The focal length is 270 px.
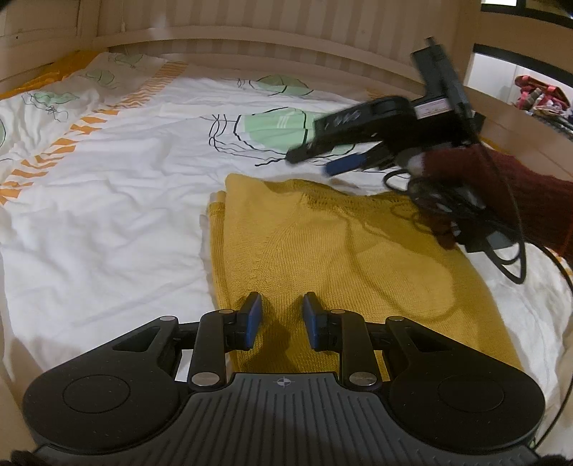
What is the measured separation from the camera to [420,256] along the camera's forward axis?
183mm

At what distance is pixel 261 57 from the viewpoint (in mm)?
985

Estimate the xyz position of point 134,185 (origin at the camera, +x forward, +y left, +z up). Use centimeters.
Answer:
(24.6, 15.7, 5.6)

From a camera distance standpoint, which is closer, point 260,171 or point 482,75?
point 260,171

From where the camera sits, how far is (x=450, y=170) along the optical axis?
164 millimetres

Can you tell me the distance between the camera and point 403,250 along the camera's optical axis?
0.185 meters

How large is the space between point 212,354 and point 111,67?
1045 millimetres

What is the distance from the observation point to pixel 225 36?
894mm

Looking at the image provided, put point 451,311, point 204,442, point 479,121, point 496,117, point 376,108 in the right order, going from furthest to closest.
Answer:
point 479,121 → point 496,117 → point 376,108 → point 451,311 → point 204,442

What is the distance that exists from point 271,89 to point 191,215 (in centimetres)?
70.0

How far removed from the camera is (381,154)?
218mm

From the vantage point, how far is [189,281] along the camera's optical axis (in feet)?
0.540

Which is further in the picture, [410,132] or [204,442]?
[410,132]

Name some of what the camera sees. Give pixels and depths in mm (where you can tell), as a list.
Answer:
- yellow knit garment (344, 257): 171 mm
- white patterned bedsheet (107, 222): 197 mm
- dark red sleeve (519, 201)

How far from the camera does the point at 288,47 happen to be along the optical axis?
98.1 centimetres

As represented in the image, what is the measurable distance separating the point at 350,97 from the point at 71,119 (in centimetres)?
88.2

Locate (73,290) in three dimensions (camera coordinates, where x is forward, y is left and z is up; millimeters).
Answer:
(136, 142, -35)

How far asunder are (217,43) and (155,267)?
1.186 metres
